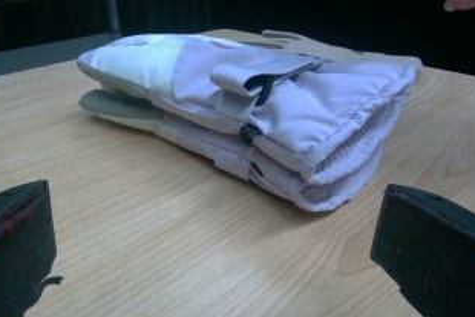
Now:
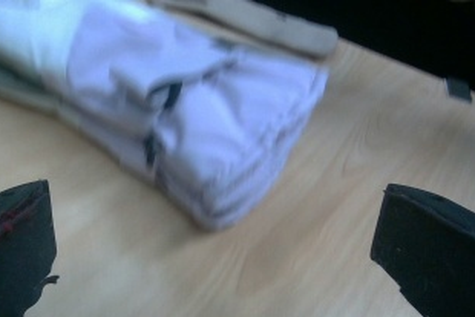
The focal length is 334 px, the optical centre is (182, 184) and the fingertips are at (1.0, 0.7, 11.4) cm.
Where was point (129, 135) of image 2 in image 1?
[225, 131]
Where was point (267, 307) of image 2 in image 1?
[375, 285]
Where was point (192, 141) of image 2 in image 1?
[286, 123]
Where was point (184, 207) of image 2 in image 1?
[279, 193]
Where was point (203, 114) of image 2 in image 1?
[295, 102]
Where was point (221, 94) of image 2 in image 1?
[310, 87]
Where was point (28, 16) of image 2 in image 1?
[139, 50]
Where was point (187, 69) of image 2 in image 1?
[278, 69]
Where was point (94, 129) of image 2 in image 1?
[191, 136]
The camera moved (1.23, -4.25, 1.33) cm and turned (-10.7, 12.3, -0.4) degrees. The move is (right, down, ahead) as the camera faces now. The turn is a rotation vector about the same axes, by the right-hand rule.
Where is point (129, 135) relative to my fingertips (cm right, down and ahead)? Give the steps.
Match in image 1: (225, 131)
Lens distortion: small
Corrected for the turn = (225, 131) rotated by (10.7, -12.3, 0.4) degrees = (154, 65)
Parallax in y = 65 - 135 = -70 px
Pixels from centre = 65 - 184 = -119 px
Depth = (focal length * move down - pixels from centre * move ahead) / parallax = (334 * (-4.25) - (-119) * 1.33) / (-70) = (-1419.5 - (-158.27)) / (-70) = -1261.23 / (-70) = 18.0 cm
Right of the camera = (x - centre x) * depth / focal length = (129 - 182) * 18.0 / 334 = -2.9 cm
Down from the camera = (y - centre y) * depth / focal length = (135 - 184) * 18.0 / 334 = -2.6 cm
Offset = (right, down, depth) - fingertips = (-2.9, -2.6, 18.0) - (1.0, 0.7, 11.4) = (-3.9, -3.3, 6.6) cm
Is that point where the fingertips would close? no
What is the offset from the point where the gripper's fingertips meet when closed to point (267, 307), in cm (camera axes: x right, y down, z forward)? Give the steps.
Match in image 1: (375, 285)
Lens distortion: small
Corrected for the turn = (375, 285) rotated by (10.7, -12.3, 0.4) degrees = (283, 215)
Parallax in y = 215 - 307 = -92 px
Pixels from centre = 215 - 184 = 31 px
Depth = (focal length * move down - pixels from centre * move ahead) / parallax = (334 * (-4.25) - 31 * 1.33) / (-92) = (-1419.5 - 41.23) / (-92) = -1460.73 / (-92) = 15.9 cm
Right of the camera = (x - centre x) * depth / focal length = (267 - 182) * 15.9 / 334 = 4.0 cm
Down from the camera = (y - centre y) * depth / focal length = (307 - 184) * 15.9 / 334 = 5.9 cm
Offset = (right, down, depth) - fingertips = (4.0, 5.9, 15.9) - (1.0, 0.7, 11.4) = (3.0, 5.2, 4.5) cm
Is that point where the fingertips would close? no
